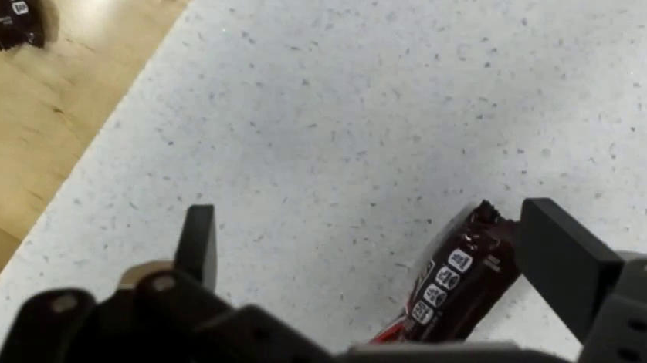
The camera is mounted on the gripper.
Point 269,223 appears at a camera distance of 9.2 inches.
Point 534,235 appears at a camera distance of 6.2 inches.
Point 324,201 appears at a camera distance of 9.2 inches.
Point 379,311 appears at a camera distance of 10.1 inches.
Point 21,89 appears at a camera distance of 13.7 inches.
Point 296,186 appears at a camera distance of 9.0 inches.
